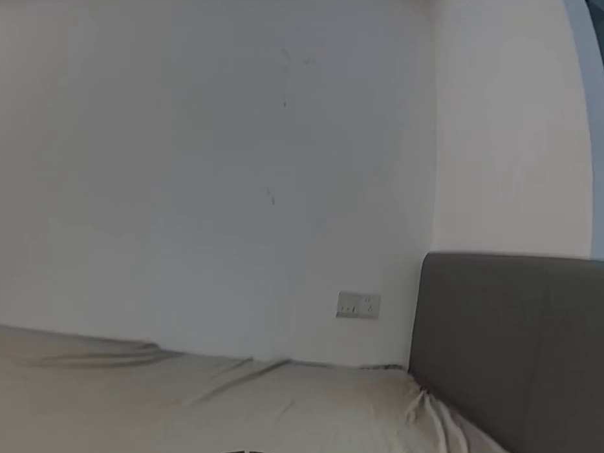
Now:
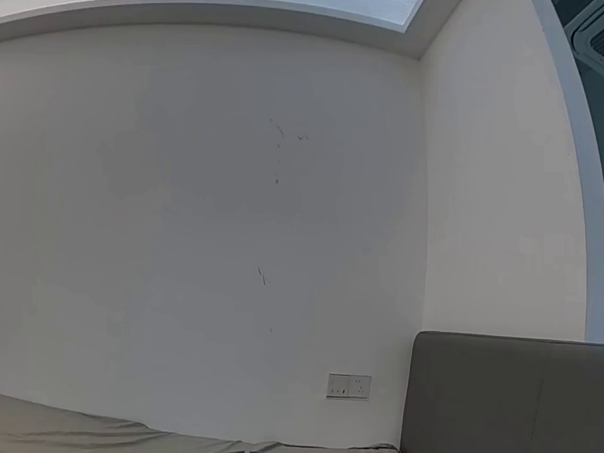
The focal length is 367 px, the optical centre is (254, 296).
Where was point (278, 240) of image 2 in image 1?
[286, 161]
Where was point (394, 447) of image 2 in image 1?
[403, 367]
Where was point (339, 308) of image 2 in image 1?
[348, 228]
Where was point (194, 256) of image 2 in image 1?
[203, 179]
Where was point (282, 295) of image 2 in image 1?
[292, 215]
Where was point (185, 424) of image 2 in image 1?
[197, 345]
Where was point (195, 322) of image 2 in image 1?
[206, 242]
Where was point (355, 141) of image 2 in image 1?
[362, 65]
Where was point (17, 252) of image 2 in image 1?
[26, 187]
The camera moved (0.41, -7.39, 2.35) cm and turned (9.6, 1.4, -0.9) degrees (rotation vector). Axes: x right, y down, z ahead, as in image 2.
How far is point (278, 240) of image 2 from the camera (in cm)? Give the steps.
Match in image 1: (286, 161)
Lens distortion: too large to triangulate
Depth: about 143.0 cm
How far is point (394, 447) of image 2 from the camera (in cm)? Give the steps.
Match in image 1: (403, 367)
Lens distortion: too large to triangulate
Depth: about 138.7 cm
